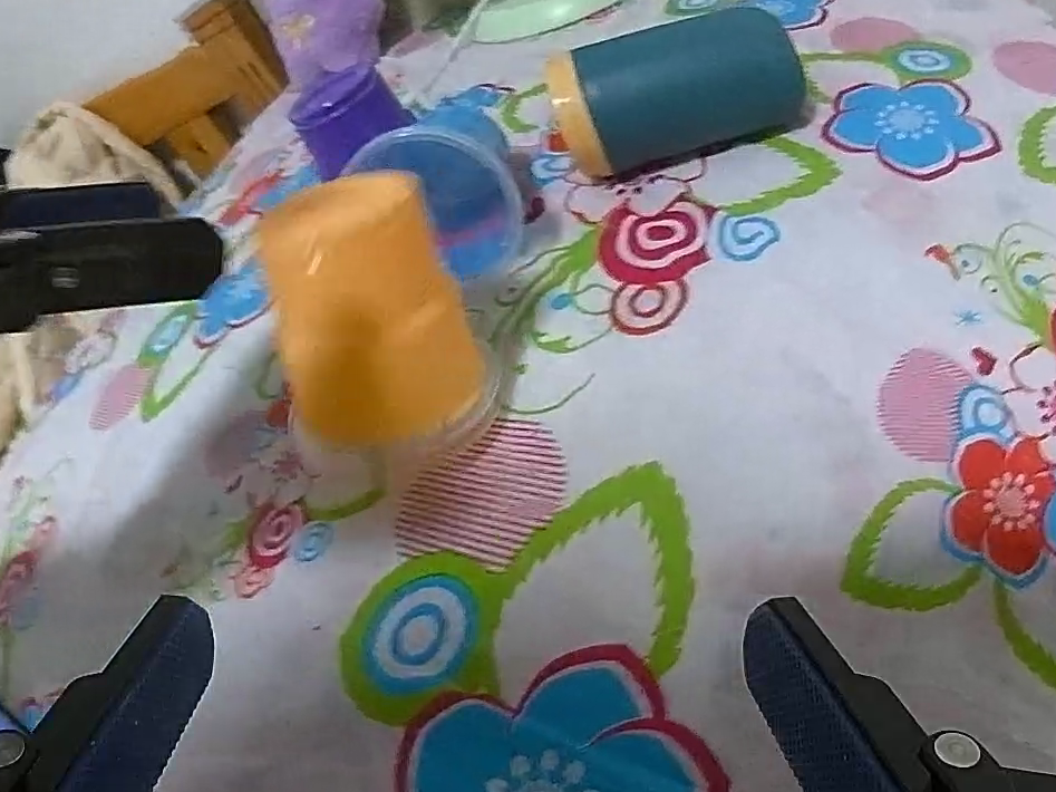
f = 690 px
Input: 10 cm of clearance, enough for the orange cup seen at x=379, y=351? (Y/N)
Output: Y.
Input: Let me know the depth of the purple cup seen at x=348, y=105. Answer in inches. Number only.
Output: 12.1
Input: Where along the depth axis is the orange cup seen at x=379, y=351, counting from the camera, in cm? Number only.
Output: 19.8
